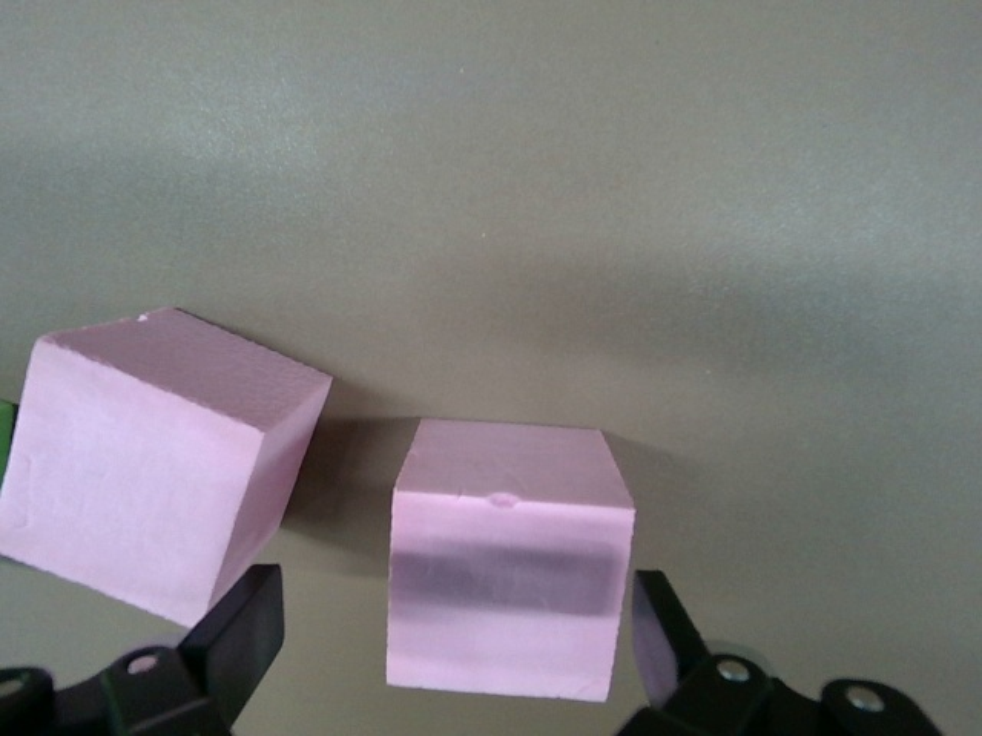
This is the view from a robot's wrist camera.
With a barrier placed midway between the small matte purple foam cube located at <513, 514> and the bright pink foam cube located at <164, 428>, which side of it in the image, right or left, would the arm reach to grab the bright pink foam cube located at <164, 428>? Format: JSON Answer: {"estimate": "left"}
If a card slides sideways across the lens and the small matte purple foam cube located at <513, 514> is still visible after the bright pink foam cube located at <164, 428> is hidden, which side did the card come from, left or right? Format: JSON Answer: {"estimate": "left"}
